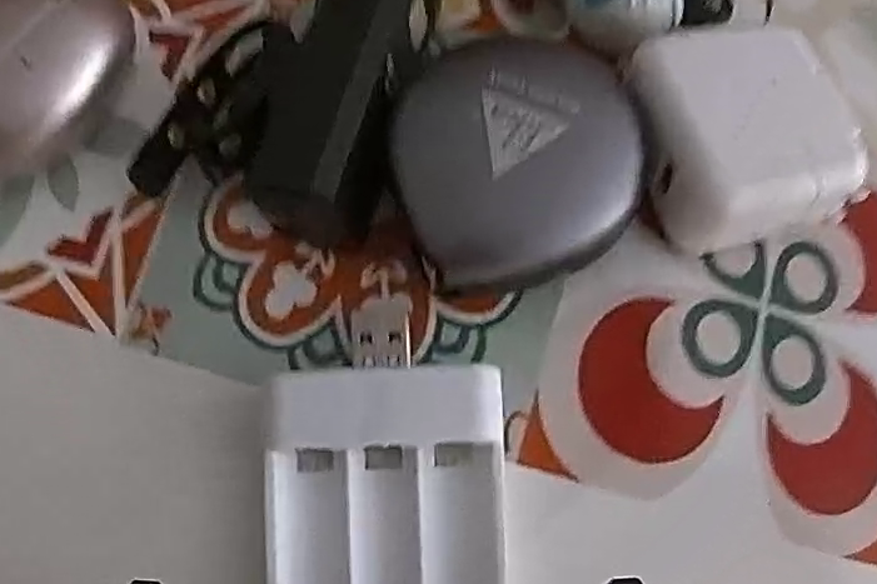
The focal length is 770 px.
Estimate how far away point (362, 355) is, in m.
0.164
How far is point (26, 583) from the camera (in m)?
0.162
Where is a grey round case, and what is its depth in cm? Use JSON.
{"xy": [516, 163], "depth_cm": 13.9}
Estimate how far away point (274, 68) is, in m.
0.152
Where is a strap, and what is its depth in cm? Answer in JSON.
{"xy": [340, 88], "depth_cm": 14.5}
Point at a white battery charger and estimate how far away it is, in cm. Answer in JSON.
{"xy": [387, 563], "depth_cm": 15.4}
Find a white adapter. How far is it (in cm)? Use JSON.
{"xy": [747, 131], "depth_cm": 13.5}
